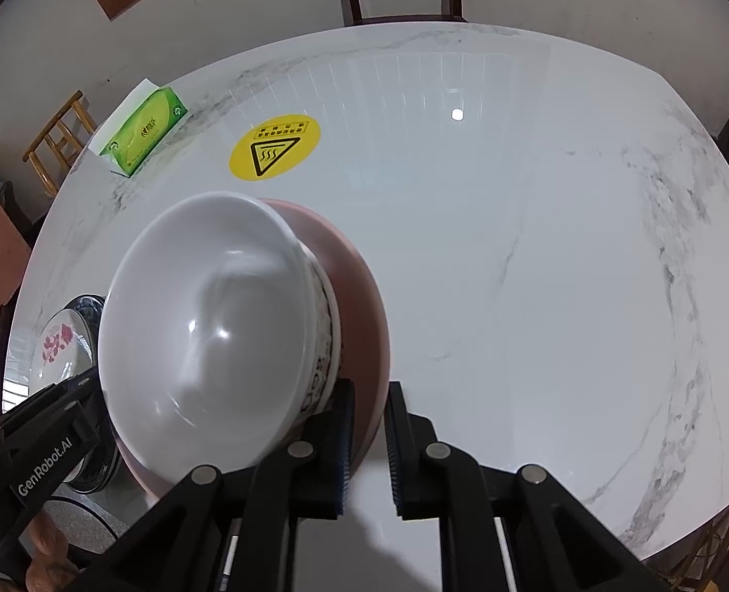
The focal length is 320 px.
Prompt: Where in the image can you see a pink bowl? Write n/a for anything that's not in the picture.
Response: (360, 284)

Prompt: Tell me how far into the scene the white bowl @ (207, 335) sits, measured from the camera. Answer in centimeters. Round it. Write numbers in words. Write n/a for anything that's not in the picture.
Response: Fourteen centimetres

